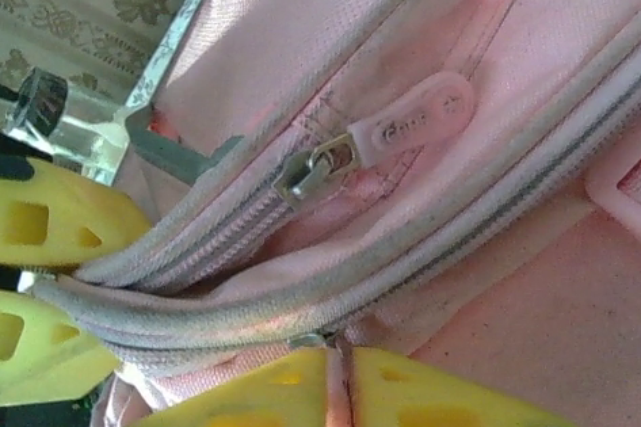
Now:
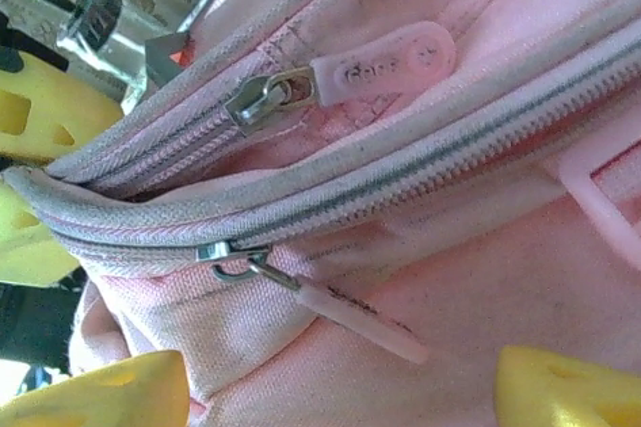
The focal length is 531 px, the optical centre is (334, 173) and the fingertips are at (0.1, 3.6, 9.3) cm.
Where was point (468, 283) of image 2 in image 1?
[522, 309]
